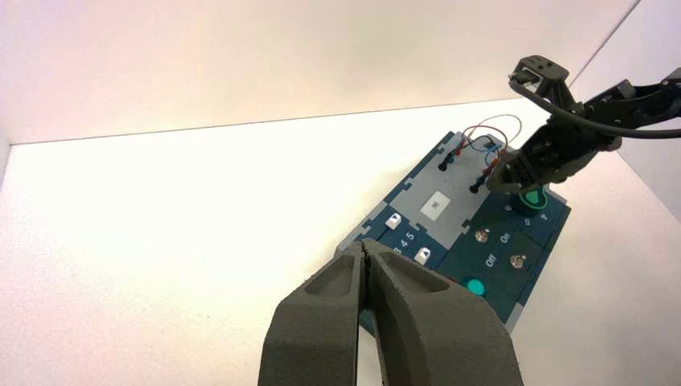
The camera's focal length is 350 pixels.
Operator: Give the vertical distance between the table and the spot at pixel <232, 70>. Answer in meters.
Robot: Its height is 0.118 m.
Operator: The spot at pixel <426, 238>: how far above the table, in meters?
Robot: Its height is 0.086 m.
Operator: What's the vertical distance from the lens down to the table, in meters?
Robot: It's 0.473 m up.
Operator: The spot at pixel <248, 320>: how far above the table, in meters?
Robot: Its height is 0.000 m.
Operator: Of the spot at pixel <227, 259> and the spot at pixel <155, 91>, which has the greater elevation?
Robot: It's the spot at pixel <155, 91>.
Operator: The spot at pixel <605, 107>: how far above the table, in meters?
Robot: Its height is 0.279 m.
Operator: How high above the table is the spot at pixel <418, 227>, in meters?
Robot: Its height is 0.086 m.
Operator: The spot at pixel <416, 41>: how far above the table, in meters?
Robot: Its height is 0.156 m.
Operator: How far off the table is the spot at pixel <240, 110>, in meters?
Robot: Its height is 0.035 m.
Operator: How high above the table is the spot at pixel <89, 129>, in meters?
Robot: Its height is 0.024 m.
